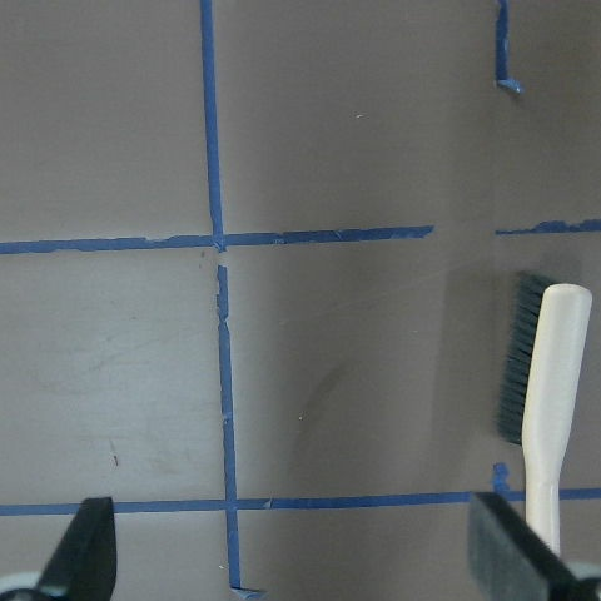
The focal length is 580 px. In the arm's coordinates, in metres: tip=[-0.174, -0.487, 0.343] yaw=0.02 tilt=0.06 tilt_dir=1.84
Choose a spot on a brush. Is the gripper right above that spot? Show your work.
Brush: pixel (552, 402)
Spot straight below the gripper: (265, 344)
Error right in the picture ≈ 0.226 m
Error up in the picture ≈ -0.045 m
Picture right, in the arm's axes = (cos(yaw), sin(yaw)) = (cos(0.02), sin(0.02)) = (1.000, 0.020)
Picture up, in the arm's axes = (-sin(yaw), cos(yaw)) = (-0.020, 1.000)
Move = error right × picture right + error up × picture up = 0.226 × (1.000, 0.020) + (-0.045) × (-0.020, 1.000) = (0.227, -0.040) m
Target = tip + move = (-0.174, -0.487) + (0.227, -0.040) = (0.053, -0.527) m
Distance to move = √(0.227² + (-0.040)²) = 0.230 m
Lined up (within 0.02 m)? 0.230 ≥ 0.02, so no
